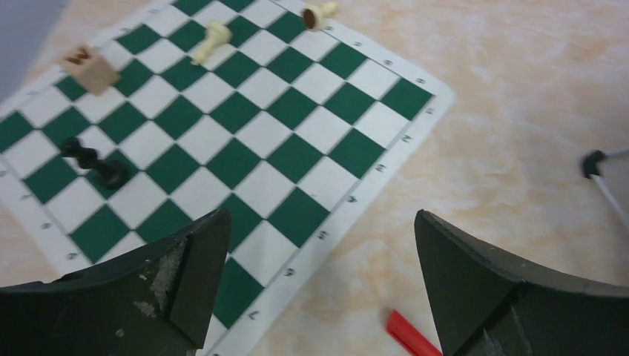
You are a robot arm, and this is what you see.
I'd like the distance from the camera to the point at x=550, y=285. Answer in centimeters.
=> 6 cm
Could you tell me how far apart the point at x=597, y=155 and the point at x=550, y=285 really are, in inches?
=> 11 in
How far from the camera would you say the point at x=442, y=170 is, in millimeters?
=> 265 mm
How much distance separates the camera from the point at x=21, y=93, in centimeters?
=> 31 cm
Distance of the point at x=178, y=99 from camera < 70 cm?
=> yes
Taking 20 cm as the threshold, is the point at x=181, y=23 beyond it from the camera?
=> yes
